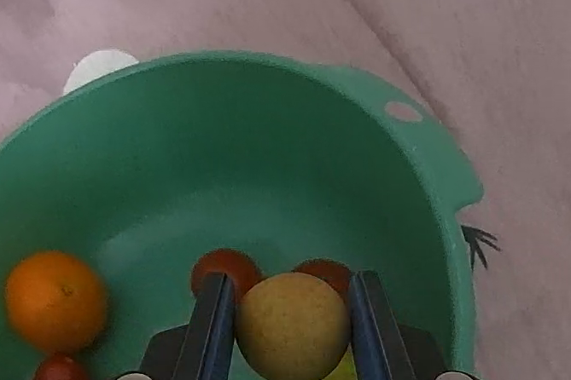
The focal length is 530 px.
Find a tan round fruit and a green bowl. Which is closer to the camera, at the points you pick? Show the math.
Tan round fruit: at (292, 323), depth ~ 10.8 cm
Green bowl: at (287, 162), depth ~ 20.7 cm
Comparison: 10.8 < 20.7
Closer to the camera: tan round fruit
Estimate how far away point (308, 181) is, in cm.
20.7
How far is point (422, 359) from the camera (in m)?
0.092
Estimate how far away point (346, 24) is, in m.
0.298
